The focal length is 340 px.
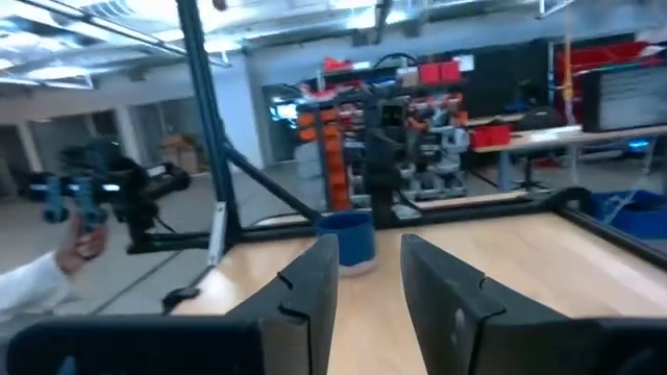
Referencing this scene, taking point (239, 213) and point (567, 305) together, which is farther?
point (239, 213)

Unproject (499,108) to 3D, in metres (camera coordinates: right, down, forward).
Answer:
(1.976, -0.975, 4.046)

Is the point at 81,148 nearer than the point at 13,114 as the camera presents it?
Yes

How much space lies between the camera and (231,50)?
4880 mm

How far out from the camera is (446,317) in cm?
7.2

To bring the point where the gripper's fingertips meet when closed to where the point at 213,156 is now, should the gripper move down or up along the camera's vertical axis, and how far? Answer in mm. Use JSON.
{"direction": "up", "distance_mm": 92}

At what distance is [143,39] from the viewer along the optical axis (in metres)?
4.010

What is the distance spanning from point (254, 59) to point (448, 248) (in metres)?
4.928

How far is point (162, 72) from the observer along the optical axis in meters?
4.761

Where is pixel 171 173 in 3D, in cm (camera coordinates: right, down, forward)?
(-44.3, -4.4, 90.5)

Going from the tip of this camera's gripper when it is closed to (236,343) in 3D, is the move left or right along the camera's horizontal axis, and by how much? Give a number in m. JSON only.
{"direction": "left", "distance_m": 0.021}

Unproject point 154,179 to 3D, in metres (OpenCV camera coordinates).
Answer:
(-0.453, -0.025, 0.839)

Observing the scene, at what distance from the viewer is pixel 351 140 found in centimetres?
60.8

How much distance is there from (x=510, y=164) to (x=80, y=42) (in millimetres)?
5004

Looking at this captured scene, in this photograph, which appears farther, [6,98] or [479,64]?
[6,98]

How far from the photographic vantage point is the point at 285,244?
752 mm

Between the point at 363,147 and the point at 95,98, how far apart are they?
5501 mm

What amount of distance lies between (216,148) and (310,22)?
4324 millimetres

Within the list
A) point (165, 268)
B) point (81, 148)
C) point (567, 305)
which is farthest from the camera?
point (165, 268)

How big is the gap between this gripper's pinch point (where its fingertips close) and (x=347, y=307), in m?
0.392

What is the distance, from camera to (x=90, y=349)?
36 mm

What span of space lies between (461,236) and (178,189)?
29.29 inches

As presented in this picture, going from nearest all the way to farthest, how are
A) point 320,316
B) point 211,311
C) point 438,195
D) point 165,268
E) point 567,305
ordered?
point 320,316
point 567,305
point 211,311
point 438,195
point 165,268

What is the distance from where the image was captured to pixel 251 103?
5.001m

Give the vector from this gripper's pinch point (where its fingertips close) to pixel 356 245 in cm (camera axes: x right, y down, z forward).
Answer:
(2.4, 7.1, 43.6)

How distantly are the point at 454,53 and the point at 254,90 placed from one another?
2.858m

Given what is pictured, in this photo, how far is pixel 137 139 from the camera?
4.824m
